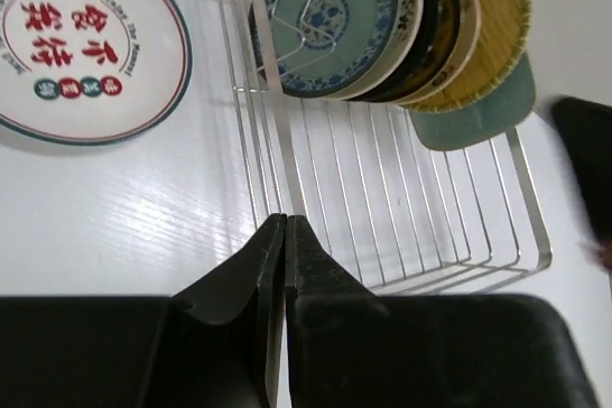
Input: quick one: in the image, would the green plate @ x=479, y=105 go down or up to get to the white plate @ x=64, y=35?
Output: up
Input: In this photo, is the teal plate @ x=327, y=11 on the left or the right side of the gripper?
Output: right
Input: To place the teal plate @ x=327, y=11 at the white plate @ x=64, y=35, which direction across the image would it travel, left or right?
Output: left
